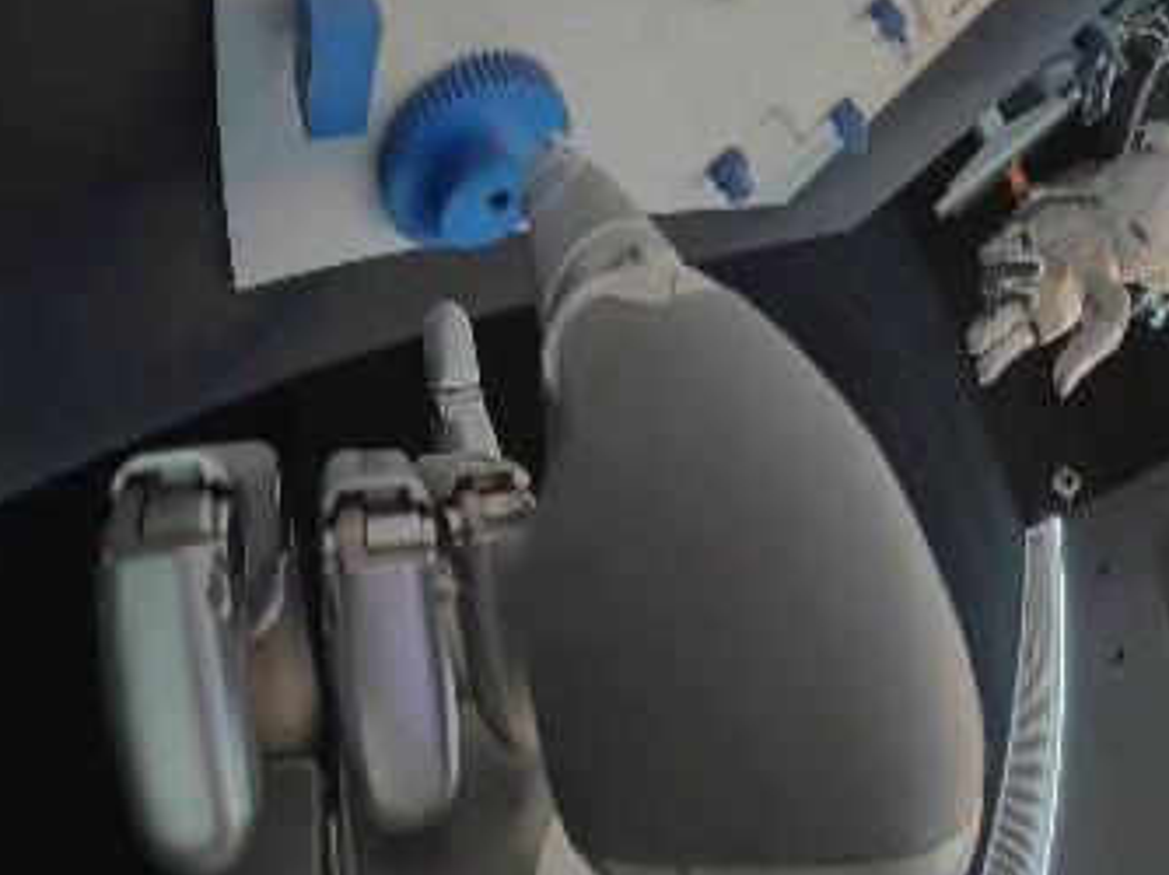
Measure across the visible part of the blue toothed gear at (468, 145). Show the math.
Actual size ≈ 5.3 cm
Edge pixels: (421, 242), (514, 55)
Size in pixels = √((514 - 421)² + (242 - 55)²) = 209 px
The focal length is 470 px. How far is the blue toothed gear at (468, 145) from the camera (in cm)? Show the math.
Distance = focal length · actual size / size in pixels = 470 · 5.3 / 209 = 11.9 cm
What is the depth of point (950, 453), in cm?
156.6
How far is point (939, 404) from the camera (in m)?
1.658
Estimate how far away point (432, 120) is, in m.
0.111
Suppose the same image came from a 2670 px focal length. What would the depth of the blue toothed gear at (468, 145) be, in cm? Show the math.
Distance = focal length · actual size / size in pixels = 2670 · 5.3 / 209 = 67.7 cm
